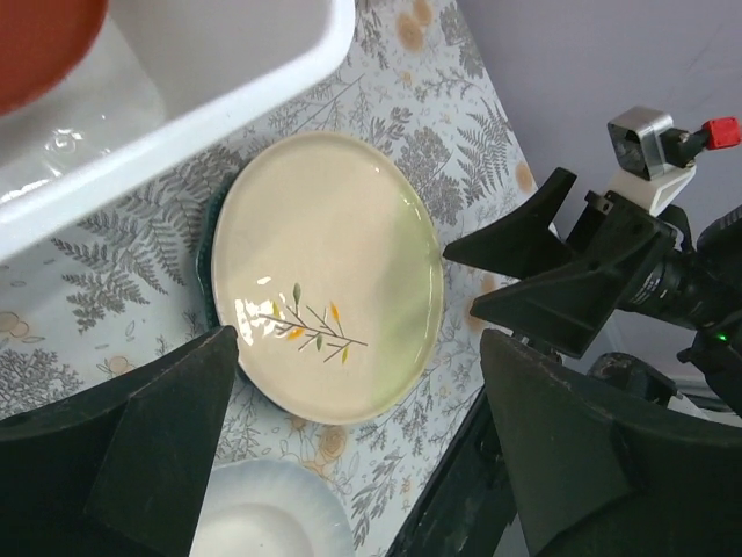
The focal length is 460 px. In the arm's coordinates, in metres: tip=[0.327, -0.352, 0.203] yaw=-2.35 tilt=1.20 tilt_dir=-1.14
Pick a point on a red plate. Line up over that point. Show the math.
Red plate: at (48, 35)
Spot straight below the gripper: (165, 349)
Error right in the picture ≈ -0.086 m
Error up in the picture ≈ 0.126 m
Picture right, in the arm's axes = (cos(yaw), sin(yaw)) = (cos(-2.35), sin(-2.35)) = (-0.703, -0.711)
Picture up, in the arm's axes = (-sin(yaw), cos(yaw)) = (0.711, -0.703)
Move = error right × picture right + error up × picture up = -0.086 × (-0.703, -0.711) + 0.126 × (0.711, -0.703) = (0.150, -0.027) m
New position = tip + move = (0.327, -0.352) + (0.150, -0.027) = (0.477, -0.379) m
Distance to move = √(0.150² + (-0.027)²) = 0.152 m
Lined up already (within 0.02 m)? 0.152 ≥ 0.02, so no
